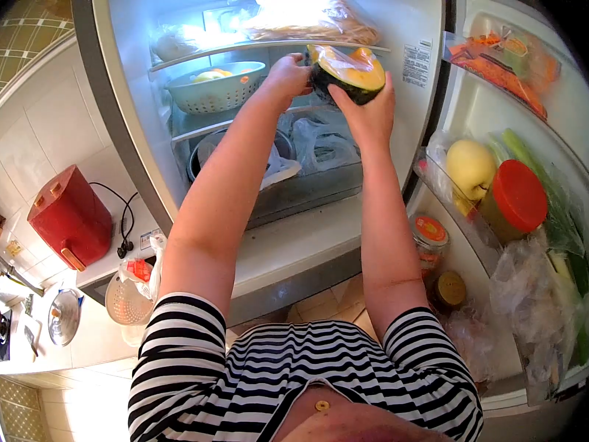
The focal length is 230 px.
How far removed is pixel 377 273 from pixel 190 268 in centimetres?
27.5

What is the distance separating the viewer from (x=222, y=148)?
25.3cm

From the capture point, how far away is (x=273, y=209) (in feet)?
1.739

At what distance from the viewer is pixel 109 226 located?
1.989 ft

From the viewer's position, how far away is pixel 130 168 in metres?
0.207

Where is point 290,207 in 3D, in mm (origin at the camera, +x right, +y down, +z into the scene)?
(-10, -33, 559)

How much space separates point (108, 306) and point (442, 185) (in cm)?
84.4

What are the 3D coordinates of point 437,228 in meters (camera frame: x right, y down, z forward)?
(0.291, 0.011, 0.393)

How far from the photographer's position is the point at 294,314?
4.574 ft

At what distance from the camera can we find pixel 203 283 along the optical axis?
0.739 ft

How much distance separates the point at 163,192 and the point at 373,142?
0.295 m

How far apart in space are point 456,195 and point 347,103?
203mm

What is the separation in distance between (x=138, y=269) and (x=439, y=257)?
0.747 m

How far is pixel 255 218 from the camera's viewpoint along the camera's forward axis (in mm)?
519

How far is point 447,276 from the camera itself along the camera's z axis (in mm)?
355

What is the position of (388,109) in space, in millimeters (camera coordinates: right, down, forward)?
(142, -167, 286)

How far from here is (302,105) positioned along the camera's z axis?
39.2 cm
